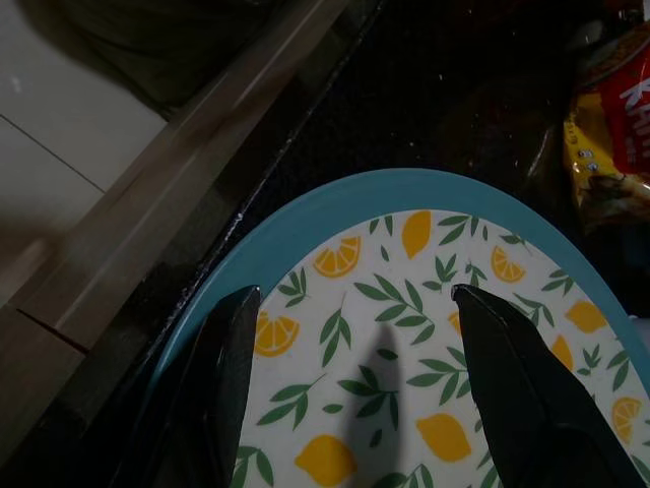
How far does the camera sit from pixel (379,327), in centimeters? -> Roughly 13.2 centimeters.
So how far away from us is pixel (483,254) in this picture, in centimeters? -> Estimated at 16.0 centimeters.
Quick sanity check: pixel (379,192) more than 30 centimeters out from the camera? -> nope
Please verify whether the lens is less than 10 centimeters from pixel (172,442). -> yep
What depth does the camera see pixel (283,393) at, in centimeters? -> Roughly 11.3 centimeters.
